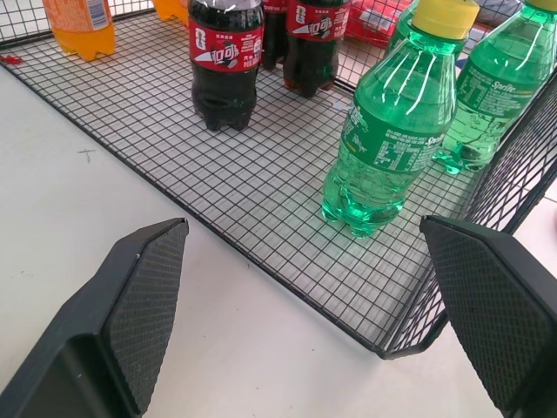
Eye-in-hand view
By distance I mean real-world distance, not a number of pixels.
The distance separating point (263, 232) and point (252, 314) is roughly 7 cm.
In this image, the depth of point (448, 165) is roughly 34 cm.
Seen from the camera, point (460, 298) lies at a depth of 8 cm.
By my estimate, point (177, 199) is 27 cm from the camera.
Out of point (366, 379) and point (263, 232), closest to the camera is point (366, 379).
The estimated depth of point (252, 314) from the camera is 22 cm.
